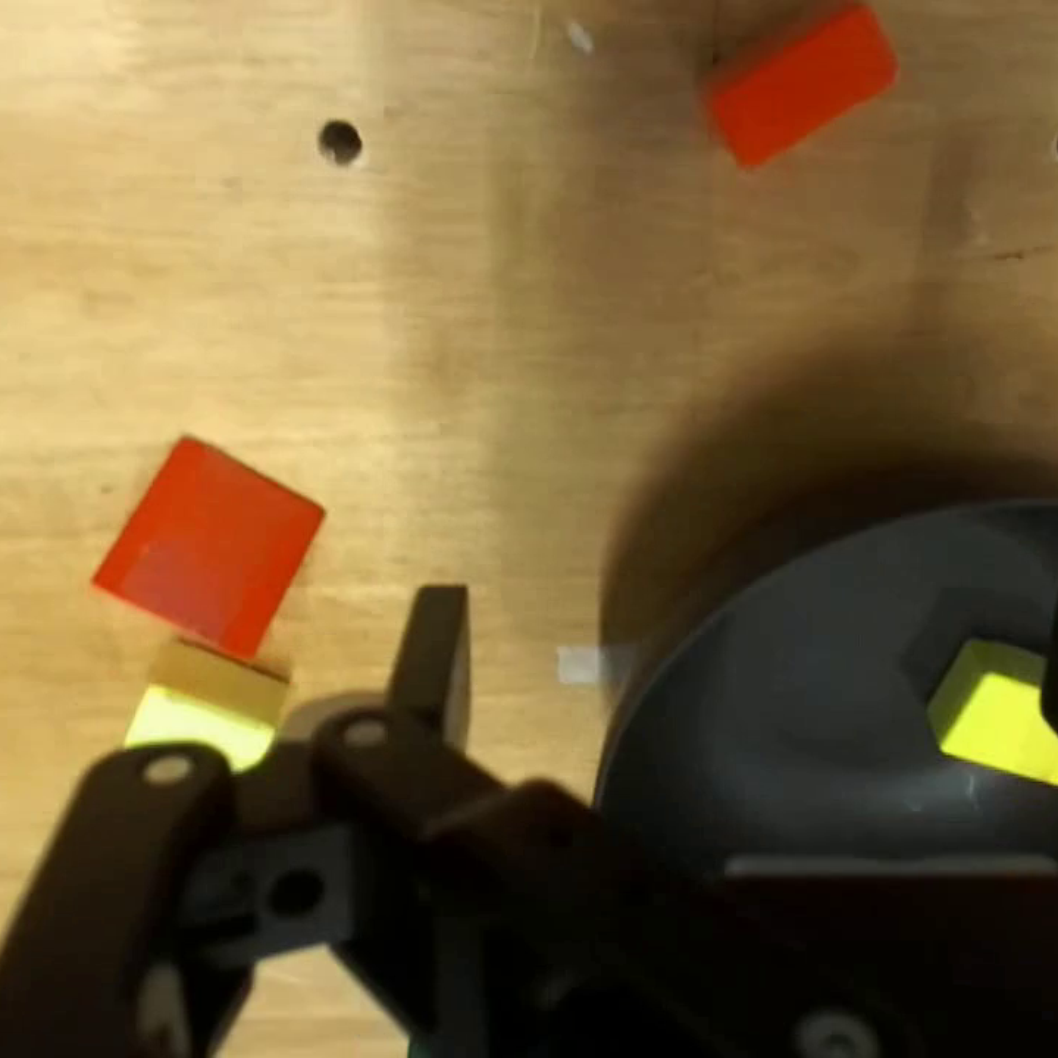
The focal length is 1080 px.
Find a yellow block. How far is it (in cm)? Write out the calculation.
Location: (992, 729)
Endpoints: (993, 767), (1026, 651)
Size in the image = sqrt((1026 - 993)**2 + (767 - 651)**2) = 121 px
Real size ~ 3.2 cm
Distance from the camera = focal length * real size / size in the image = 1080 * 3.2 / 121 = 28.6 cm
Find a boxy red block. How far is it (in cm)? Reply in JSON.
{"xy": [816, 71], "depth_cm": 20.5}
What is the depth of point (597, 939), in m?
0.08
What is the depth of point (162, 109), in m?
0.23
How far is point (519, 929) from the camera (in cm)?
8.5
